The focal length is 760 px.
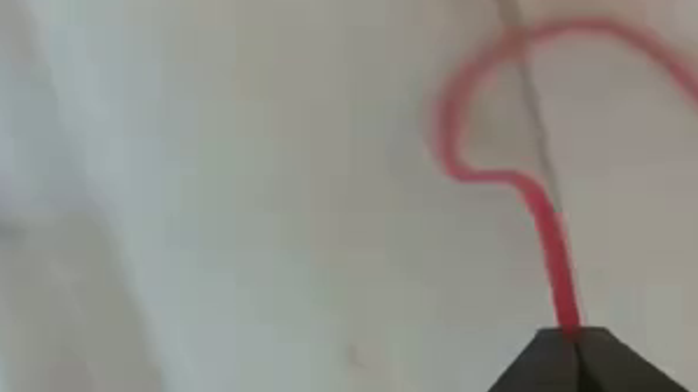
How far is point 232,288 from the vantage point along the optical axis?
161 mm

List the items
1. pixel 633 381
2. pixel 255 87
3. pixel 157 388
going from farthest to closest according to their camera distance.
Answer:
pixel 157 388, pixel 255 87, pixel 633 381

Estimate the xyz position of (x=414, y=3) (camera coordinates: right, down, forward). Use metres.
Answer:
(0.012, -0.034, 0.137)

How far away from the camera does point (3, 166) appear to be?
17.0 cm

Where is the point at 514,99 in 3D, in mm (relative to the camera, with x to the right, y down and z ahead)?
(30, -18, 136)

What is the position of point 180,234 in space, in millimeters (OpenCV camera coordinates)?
(-33, 8, 162)

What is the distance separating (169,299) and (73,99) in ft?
0.14

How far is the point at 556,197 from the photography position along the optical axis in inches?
5.39

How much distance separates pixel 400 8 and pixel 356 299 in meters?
0.06

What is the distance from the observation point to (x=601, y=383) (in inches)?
3.17

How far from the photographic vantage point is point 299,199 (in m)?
0.15

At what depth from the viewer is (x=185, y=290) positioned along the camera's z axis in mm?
164

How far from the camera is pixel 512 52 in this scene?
0.439 feet

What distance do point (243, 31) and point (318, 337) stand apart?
0.202ft

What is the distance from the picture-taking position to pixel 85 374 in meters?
0.18

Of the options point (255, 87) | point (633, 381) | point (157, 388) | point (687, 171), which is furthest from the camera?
point (157, 388)

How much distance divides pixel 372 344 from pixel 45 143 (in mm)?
77

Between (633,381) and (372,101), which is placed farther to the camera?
(372,101)

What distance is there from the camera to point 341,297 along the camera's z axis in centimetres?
15.5

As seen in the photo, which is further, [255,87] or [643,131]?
[255,87]

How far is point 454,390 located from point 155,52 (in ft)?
0.29

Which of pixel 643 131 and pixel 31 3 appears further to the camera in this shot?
pixel 31 3
